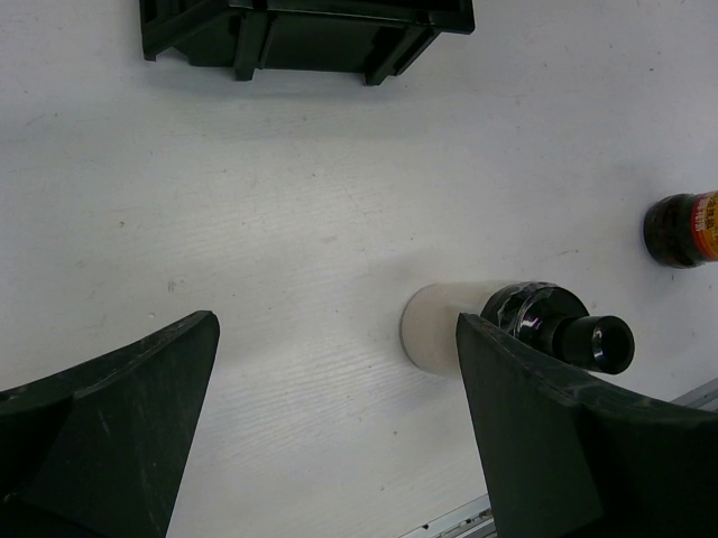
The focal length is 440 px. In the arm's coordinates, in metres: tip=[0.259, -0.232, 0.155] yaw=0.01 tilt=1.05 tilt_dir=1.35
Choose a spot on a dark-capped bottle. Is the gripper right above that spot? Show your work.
Dark-capped bottle: at (679, 224)
Going straight down, the gripper lands at: (262, 324)
Error right in the picture ≈ 0.333 m
Error up in the picture ≈ 0.083 m
Picture right, in the arm's axes = (cos(yaw), sin(yaw)) = (cos(0.01), sin(0.01)) = (1.000, 0.010)
Picture up, in the arm's axes = (-sin(yaw), cos(yaw)) = (-0.010, 1.000)
Move = error right × picture right + error up × picture up = 0.333 × (1.000, 0.010) + 0.083 × (-0.010, 1.000) = (0.332, 0.086) m
New position = tip + move = (0.259, -0.232) + (0.332, 0.086) = (0.591, -0.146) m
Distance to move = √(0.332² + 0.086²) = 0.343 m
Lined up (within 0.02 m)? 0.343 ≥ 0.02, so no
